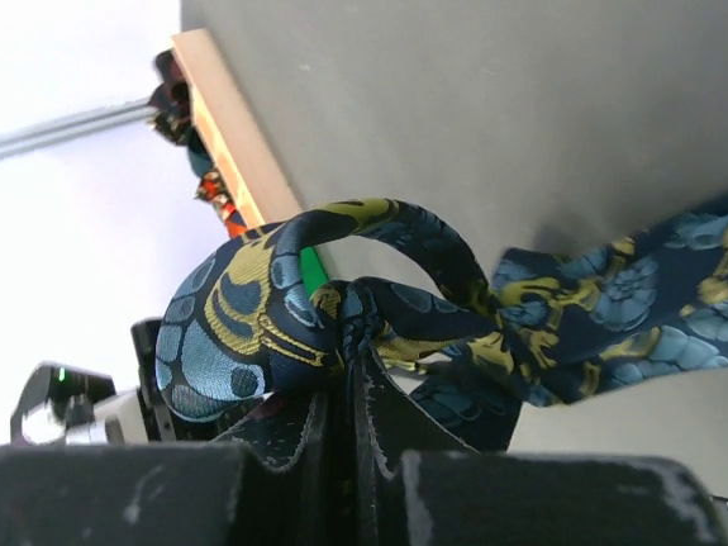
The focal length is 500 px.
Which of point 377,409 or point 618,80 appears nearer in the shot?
point 377,409

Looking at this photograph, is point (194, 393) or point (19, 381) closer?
point (194, 393)

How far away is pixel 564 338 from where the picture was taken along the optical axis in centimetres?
25.3

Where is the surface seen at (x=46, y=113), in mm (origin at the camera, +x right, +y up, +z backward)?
(-588, 295, -903)

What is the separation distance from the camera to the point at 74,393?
0.37 metres

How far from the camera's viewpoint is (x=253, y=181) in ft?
2.05

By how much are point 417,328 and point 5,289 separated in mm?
958

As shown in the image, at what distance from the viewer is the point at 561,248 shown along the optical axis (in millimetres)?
286

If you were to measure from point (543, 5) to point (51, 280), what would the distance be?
933 millimetres

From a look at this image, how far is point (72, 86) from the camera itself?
0.86m

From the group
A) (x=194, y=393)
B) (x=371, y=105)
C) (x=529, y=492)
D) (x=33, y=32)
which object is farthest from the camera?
(x=33, y=32)

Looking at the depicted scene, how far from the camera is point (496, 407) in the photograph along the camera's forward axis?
270mm

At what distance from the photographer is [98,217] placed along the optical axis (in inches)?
36.78

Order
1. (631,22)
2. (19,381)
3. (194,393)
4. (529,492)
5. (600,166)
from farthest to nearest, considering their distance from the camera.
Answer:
1. (19,381)
2. (600,166)
3. (631,22)
4. (194,393)
5. (529,492)

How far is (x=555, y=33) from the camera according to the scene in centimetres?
23.7

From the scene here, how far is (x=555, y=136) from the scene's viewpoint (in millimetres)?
260

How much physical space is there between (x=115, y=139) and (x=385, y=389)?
1046 mm

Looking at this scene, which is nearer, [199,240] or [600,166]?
[600,166]

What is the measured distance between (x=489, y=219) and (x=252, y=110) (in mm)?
433

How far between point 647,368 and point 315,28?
0.37 meters

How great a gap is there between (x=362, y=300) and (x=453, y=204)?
229 mm

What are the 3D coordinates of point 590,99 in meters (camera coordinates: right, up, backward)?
(0.107, 0.082, -0.235)

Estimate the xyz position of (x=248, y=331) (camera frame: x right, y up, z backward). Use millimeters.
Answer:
(-25, -13, -109)
